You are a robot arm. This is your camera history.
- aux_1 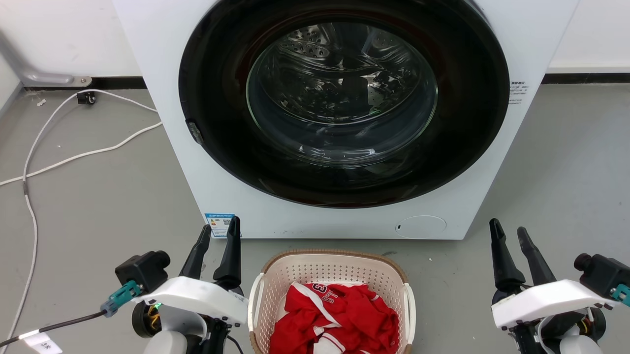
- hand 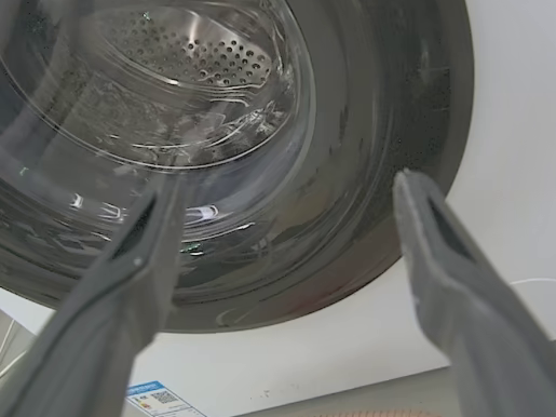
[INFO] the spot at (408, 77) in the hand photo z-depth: 0.320 m
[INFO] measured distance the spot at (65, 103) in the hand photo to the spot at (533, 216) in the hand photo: 0.410 m
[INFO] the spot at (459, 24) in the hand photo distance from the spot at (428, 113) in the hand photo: 0.063 m
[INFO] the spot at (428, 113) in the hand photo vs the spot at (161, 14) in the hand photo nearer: the spot at (428, 113) in the hand photo
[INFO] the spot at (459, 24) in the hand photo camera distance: 0.285 m
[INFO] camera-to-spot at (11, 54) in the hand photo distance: 0.423 m
